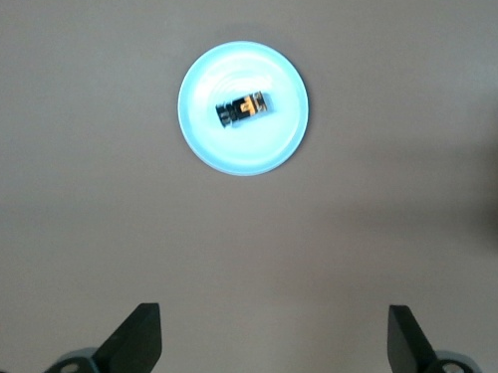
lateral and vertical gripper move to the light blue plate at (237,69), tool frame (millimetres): left 77 / up 185
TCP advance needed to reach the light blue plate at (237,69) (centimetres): 39.6
